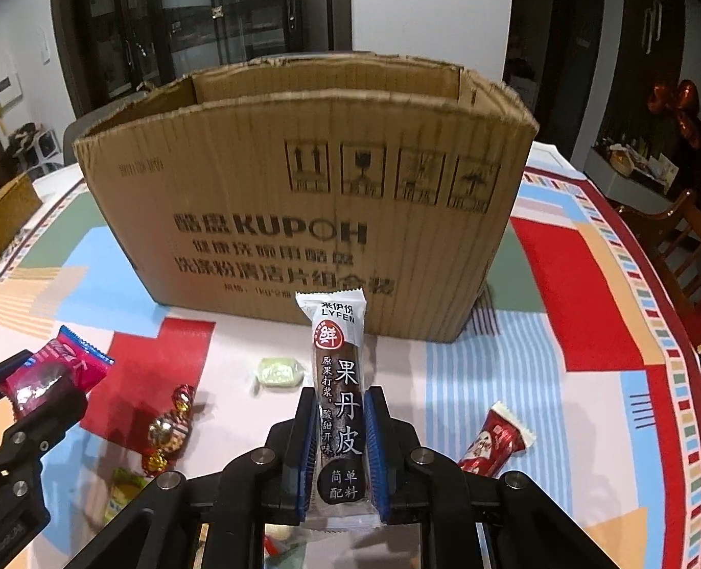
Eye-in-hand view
Using depth, how far is the spot at 451,242 from the spot at 403,244?
A) 11 mm
B) 78 mm
C) 22 mm
D) 41 mm
C
Measured from the camera, is the spot at 426,296 farther than the spot at 252,76?
A) Yes
B) No
B
The spot at 403,244 — depth?
A) 141 mm
B) 36 mm
C) 71 mm
A
Work out how far the spot at 110,101 is from the camera's viewpoint.
A) 713 mm
B) 216 mm
C) 392 mm
D) 1297 mm
D
What distance separates the spot at 369,346 from the camera?
A) 540 mm
B) 201 mm
C) 330 mm
B
closest to cam between the spot at 192,234 and the spot at 451,242?
A) the spot at 192,234
B) the spot at 451,242
B
